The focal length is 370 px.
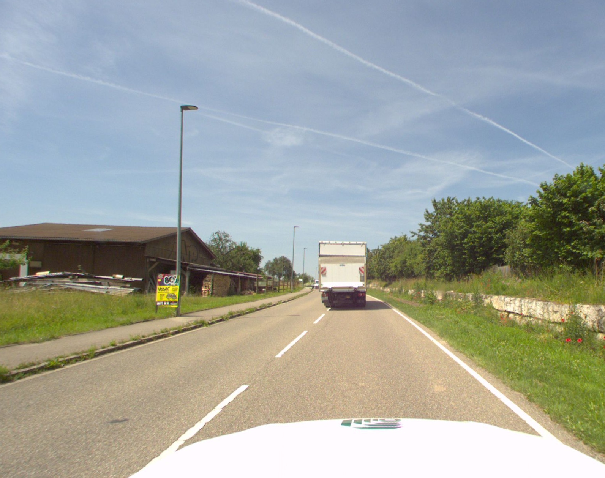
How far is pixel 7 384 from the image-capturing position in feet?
20.3

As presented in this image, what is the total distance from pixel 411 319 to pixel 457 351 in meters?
6.58

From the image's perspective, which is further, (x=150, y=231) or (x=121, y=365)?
(x=150, y=231)

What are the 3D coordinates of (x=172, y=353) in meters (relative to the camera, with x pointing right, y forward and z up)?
(-2.65, 8.17, -2.42)

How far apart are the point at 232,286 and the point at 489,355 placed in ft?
107

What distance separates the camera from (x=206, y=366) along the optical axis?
687 centimetres

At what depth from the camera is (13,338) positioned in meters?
8.87

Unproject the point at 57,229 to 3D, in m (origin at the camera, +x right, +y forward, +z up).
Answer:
(-22.05, 39.04, 0.62)

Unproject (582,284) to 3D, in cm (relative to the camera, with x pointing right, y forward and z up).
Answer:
(774, 894, -119)

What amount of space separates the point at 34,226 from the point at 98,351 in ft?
128

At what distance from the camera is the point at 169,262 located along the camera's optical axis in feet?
110

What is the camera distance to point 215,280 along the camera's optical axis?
32737 millimetres

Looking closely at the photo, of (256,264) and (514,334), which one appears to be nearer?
(514,334)

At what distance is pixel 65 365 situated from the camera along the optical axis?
24.0 ft

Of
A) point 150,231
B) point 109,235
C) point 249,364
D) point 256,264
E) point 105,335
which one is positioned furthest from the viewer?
point 256,264

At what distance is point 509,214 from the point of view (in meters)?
19.6

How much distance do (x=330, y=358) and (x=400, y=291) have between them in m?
31.8

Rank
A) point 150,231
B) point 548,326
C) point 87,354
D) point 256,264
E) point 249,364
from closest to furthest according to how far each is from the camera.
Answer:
point 249,364 < point 87,354 < point 548,326 < point 150,231 < point 256,264

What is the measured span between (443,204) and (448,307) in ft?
56.2

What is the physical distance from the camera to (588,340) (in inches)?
266

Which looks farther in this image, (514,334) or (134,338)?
(134,338)

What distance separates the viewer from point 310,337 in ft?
32.6

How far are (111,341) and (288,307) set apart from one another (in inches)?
530
